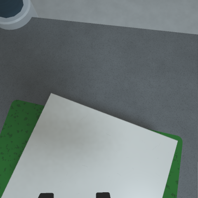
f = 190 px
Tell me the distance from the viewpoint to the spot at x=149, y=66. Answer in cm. 36 centimeters.
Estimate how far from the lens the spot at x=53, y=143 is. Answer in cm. 24 centimeters.
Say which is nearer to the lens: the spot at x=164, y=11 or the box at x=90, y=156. The box at x=90, y=156.
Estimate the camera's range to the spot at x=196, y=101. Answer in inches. 13 inches.
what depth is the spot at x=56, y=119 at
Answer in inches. 10 inches.
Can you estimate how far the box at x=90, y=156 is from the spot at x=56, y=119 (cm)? 7 centimeters.
